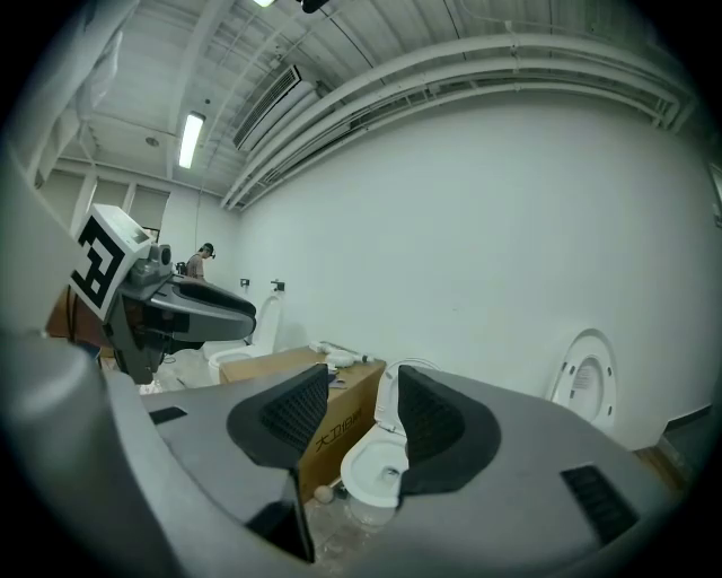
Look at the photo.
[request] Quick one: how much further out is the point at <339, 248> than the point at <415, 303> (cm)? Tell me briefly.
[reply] Roughly 38.5 cm.
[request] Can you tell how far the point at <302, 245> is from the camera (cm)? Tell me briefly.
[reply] The camera is 169.5 cm from the point at <302, 245>.
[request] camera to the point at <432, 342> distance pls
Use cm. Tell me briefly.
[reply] 94.2 cm, roughly.
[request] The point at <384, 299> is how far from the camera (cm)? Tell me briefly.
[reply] Around 114.1 cm.
